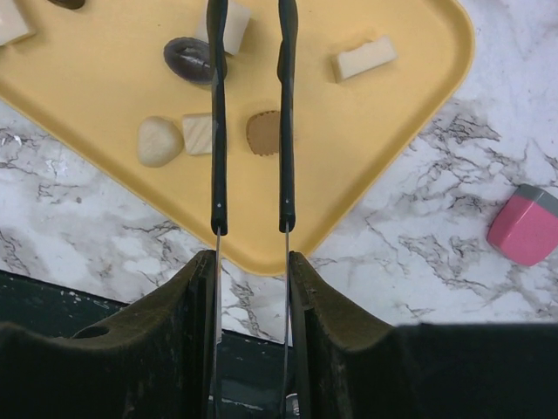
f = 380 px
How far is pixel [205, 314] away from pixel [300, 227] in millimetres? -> about 174 mm
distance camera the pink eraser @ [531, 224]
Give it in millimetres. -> about 276 mm
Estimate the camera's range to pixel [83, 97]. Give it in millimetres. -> about 239 mm
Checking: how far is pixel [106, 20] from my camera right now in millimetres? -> about 228 mm
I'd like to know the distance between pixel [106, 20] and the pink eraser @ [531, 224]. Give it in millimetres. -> about 318 mm
